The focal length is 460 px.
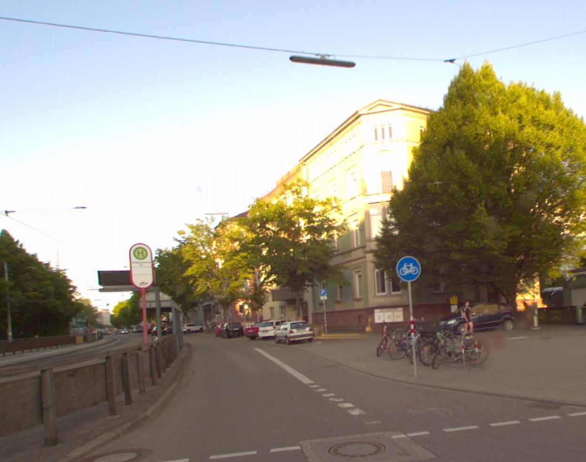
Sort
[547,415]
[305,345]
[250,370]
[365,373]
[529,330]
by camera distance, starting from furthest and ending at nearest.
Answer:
1. [305,345]
2. [529,330]
3. [250,370]
4. [365,373]
5. [547,415]

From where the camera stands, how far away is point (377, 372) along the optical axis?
12054mm

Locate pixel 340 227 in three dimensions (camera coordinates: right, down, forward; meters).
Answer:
(3.57, -0.22, 33.56)

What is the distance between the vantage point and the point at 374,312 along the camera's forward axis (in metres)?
31.2

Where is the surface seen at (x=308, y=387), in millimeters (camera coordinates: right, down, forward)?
(372, 3595, 10486)

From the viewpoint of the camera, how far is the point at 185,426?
714 cm

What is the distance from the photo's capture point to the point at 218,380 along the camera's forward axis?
13.0m

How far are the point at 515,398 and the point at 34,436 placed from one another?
7.57m

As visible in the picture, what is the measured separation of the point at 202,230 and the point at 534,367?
48.2 meters

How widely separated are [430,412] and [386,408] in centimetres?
88

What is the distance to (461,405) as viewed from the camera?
7.13m

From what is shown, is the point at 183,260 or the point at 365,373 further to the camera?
the point at 183,260

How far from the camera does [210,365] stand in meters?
17.7

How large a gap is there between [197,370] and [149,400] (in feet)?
23.5

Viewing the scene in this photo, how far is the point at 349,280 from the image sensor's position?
36.5 meters

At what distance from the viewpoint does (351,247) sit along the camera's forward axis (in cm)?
3638

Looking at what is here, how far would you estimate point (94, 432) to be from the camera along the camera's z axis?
668 cm

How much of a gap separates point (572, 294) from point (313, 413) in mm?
38231

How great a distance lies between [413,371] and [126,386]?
6913mm

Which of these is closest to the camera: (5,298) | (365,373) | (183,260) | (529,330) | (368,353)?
(365,373)

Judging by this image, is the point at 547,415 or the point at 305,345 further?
the point at 305,345

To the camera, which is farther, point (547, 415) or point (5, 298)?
point (5, 298)

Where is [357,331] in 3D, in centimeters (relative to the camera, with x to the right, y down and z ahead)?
(501, 753, 3460)
